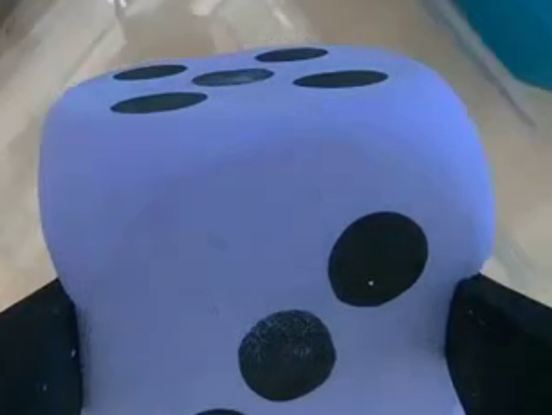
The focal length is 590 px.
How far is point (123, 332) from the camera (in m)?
0.088
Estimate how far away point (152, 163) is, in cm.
8.4
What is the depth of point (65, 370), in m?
0.086
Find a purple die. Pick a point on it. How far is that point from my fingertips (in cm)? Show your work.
Where the fingertips would meet: pixel (266, 288), depth ≈ 11.0 cm
Purple die: pixel (266, 192), depth ≈ 8.5 cm
Forward = object depth − fingertip depth = 8.5 − 11.0 = -2.5 cm
Right of the fingertips ≈ -0.2 cm
Down from the fingertips ≈ -1.8 cm
Distance = √(forward² + right² + down²) = √((-2.5)² + (-0.2)² + (-1.8)²) = 3.1 cm
